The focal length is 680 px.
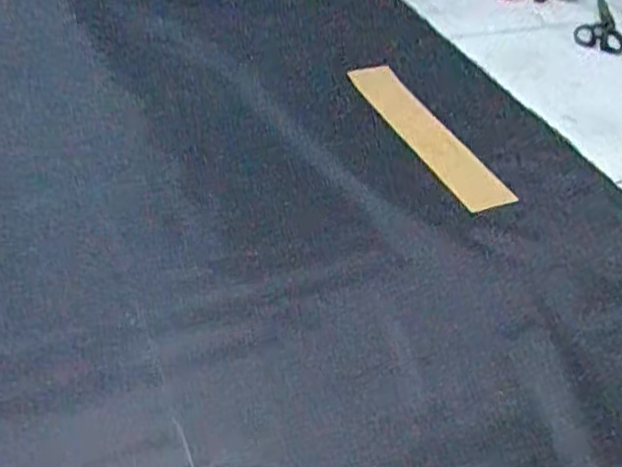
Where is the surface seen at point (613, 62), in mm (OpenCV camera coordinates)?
(472, -267, 1076)

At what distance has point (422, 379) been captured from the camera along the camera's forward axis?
616 mm

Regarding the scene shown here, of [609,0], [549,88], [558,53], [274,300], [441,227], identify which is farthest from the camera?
[609,0]

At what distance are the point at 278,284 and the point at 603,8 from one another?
0.912 m

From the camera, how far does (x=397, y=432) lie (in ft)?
1.998

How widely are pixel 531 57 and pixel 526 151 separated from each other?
347mm

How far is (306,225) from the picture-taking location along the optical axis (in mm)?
607

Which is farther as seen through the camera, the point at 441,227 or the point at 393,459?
the point at 441,227

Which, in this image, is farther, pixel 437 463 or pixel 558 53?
pixel 558 53

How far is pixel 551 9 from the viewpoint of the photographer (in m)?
1.180

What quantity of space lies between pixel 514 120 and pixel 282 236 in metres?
0.323

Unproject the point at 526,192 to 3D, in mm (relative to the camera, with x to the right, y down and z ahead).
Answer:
(241, -46, 770)

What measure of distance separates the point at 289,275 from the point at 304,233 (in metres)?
0.039

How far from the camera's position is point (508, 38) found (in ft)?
3.530

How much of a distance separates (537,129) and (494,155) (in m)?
0.052

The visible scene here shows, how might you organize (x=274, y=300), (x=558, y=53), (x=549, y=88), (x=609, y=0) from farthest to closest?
(x=609, y=0) > (x=558, y=53) > (x=549, y=88) > (x=274, y=300)

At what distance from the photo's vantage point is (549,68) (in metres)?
1.015

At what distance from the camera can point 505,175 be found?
0.769 meters

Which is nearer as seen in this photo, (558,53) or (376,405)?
(376,405)

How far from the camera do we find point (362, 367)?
61.7 centimetres

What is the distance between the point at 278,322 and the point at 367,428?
0.417ft

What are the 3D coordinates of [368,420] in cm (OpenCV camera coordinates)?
(5.1, 16.6, 60.7)

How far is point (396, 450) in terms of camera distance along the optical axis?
0.605m
